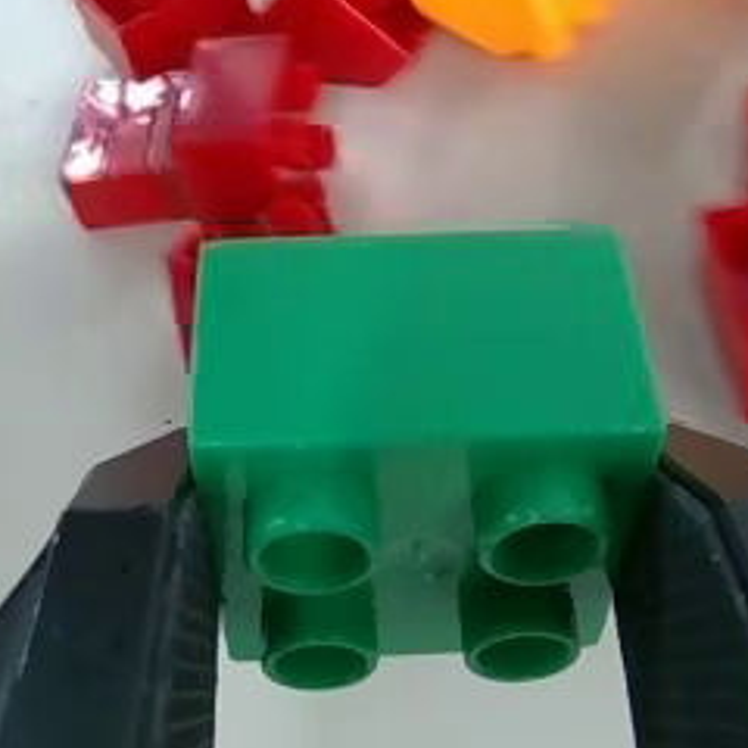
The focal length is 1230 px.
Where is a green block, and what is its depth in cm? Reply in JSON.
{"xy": [425, 409], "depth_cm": 8.5}
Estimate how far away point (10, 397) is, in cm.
23.2
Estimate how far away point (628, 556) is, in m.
0.094
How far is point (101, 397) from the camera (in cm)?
22.8
